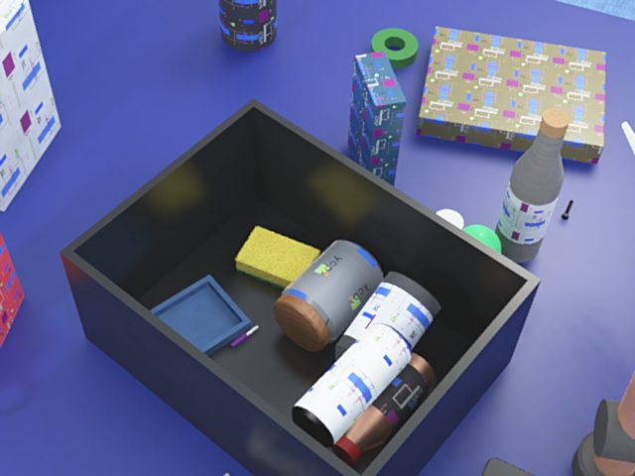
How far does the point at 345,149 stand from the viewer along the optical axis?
52.59 inches

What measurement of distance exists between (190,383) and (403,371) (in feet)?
0.777

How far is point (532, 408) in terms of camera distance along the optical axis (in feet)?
3.622

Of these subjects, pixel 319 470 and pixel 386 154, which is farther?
pixel 386 154

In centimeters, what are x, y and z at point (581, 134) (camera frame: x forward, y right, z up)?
(131.6, 35.8, 14.1)

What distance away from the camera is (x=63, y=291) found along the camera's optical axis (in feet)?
3.875

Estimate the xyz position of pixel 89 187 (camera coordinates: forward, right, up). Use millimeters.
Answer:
(1280, -300, 66)

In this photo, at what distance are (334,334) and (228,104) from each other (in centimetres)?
43.6

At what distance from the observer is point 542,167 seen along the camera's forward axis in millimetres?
1099

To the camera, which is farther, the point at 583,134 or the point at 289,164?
the point at 583,134

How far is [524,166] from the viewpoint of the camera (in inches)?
43.88

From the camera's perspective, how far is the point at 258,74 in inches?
55.88

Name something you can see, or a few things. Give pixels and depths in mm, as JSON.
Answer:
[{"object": "can", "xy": [352, 384], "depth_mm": 939}, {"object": "box", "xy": [512, 92], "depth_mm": 1361}]

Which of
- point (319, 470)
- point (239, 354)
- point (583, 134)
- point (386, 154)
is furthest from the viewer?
point (583, 134)

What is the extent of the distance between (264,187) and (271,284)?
135 millimetres

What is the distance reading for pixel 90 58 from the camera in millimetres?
1430

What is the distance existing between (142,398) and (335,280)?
256mm

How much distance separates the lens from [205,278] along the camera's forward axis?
117.8 centimetres
